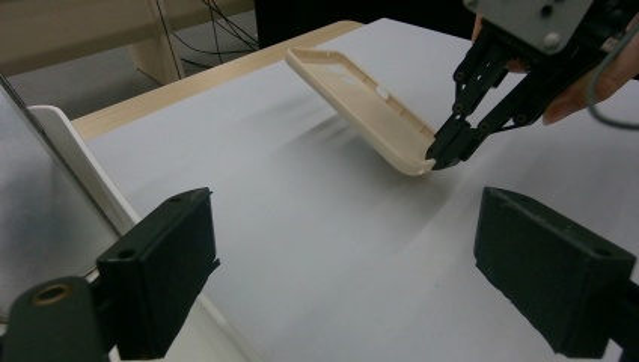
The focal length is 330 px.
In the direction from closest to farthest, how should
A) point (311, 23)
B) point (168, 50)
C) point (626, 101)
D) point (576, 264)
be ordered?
point (576, 264) < point (626, 101) < point (311, 23) < point (168, 50)

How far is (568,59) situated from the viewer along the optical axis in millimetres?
186

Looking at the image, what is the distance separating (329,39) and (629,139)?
45.7 centimetres

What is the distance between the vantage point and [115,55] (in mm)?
2160

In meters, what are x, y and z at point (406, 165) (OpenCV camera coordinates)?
(0.063, -0.012, 0.238)

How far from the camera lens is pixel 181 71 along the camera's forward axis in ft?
5.481

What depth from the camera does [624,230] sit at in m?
0.264

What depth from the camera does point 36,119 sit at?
0.212 metres

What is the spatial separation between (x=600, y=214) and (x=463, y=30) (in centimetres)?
94.5

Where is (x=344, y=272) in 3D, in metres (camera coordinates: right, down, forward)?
(0.018, 0.065, 0.233)

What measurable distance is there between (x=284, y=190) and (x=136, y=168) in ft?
0.485

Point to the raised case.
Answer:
(362,106)

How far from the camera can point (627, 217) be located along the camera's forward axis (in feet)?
0.894

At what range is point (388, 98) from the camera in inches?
13.16

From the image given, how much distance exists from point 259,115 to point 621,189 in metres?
0.368

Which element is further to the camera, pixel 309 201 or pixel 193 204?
pixel 309 201

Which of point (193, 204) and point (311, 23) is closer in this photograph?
point (193, 204)

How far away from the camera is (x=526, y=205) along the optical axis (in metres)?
0.083
